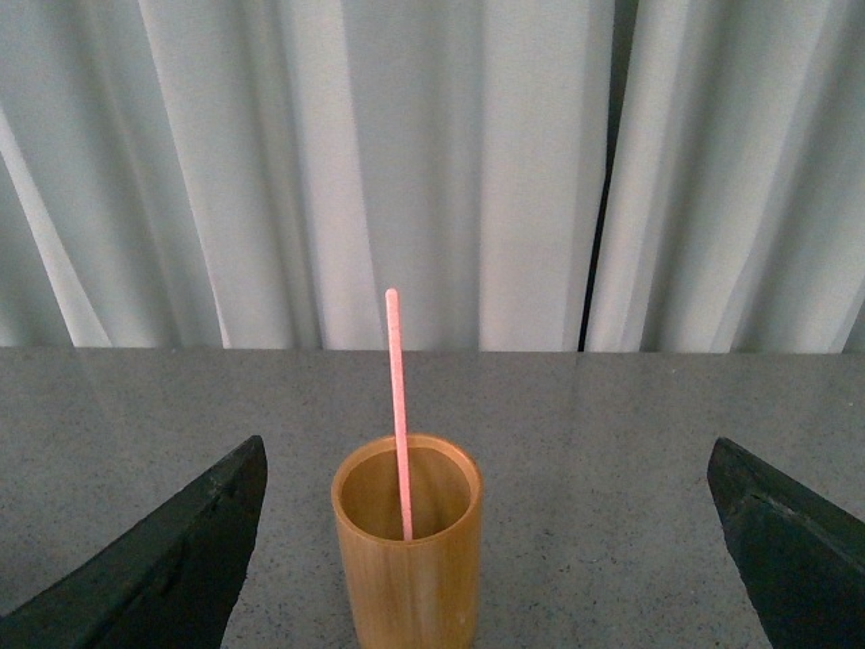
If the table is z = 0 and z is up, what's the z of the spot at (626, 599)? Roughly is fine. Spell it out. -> zero centimetres
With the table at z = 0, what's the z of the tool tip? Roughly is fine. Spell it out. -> twenty-seven centimetres
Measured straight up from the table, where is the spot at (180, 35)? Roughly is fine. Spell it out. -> thirty-four centimetres
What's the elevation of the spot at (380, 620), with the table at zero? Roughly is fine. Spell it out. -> six centimetres
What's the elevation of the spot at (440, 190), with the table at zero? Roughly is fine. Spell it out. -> eighteen centimetres
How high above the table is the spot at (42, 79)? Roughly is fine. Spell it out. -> thirty centimetres
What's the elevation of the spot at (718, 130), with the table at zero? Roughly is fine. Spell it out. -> twenty-five centimetres
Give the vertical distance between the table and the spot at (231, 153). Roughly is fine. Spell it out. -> twenty-three centimetres
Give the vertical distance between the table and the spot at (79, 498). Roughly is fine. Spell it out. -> zero centimetres
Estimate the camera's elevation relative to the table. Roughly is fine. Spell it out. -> thirty-four centimetres
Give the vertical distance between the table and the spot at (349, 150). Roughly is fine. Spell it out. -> twenty-four centimetres
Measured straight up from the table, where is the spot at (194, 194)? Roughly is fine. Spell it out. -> nineteen centimetres
